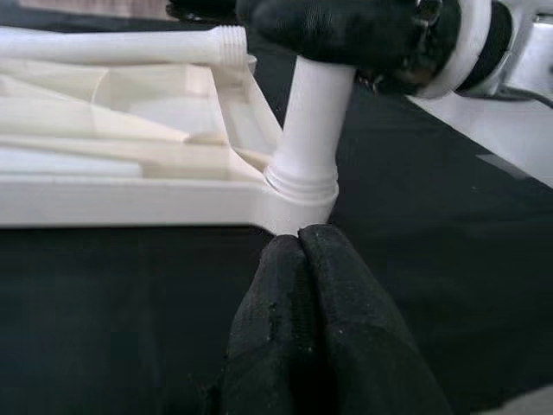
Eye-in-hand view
**Question:** How distant is the surface at [178, 90] from the surface at [166, 370]?
**Answer:** It's about 29.6 cm.

**Question:** How much distance separates the camera from the surface at [275, 211]?
**Answer:** It's 23.2 cm away.

**Question:** how far is the surface at [102, 227] from the surface at [8, 277] in real life
**Answer:** ~5.7 cm

